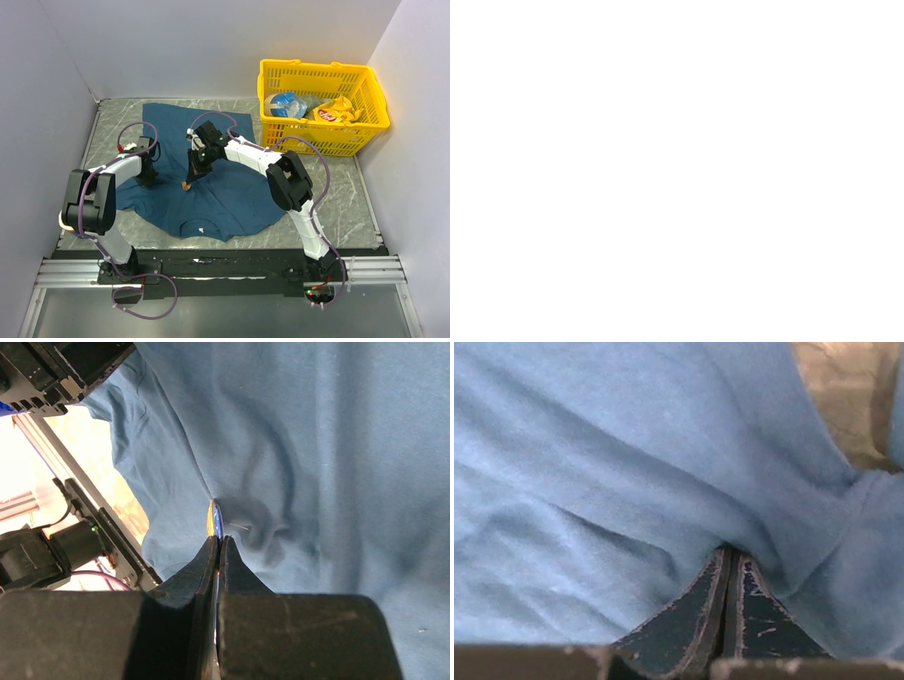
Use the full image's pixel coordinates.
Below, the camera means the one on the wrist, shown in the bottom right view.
(1) Say how far the surface at column 663, row 448 is from the cloth at column 599, row 446. Give it in centimeters. Answer in JSON.
Solution: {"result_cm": 1.6}
(2) What's the distance between the surface at column 724, row 384 and the surface at column 848, row 615? Give it in centimeters. Answer in JSON.
Solution: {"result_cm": 7.4}
(3) For this image, determine the depth of the cloth at column 599, row 446. Give it in centimeters. Answer in JSON.
Solution: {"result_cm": 13.5}
(4) What's the z-distance of the surface at column 663, row 448 from the camera? Give it in centimeters. Answer in JSON.
Solution: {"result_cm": 13.3}
(5) Compared with the surface at column 731, row 627, is the surface at column 848, row 615 closer to the camera? Answer in JSON.
Solution: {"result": false}
